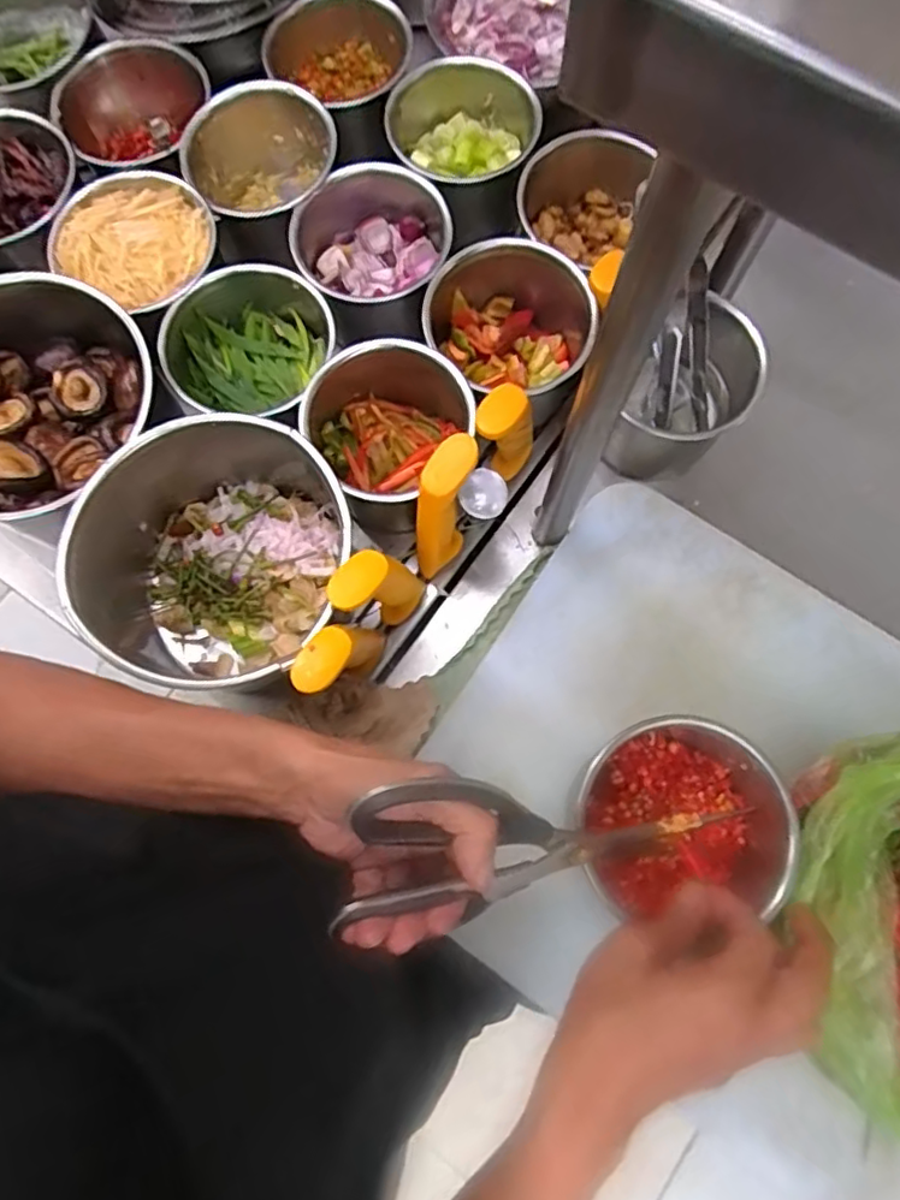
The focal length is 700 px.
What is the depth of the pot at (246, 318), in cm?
53.1
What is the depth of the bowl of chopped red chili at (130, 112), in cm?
58.5
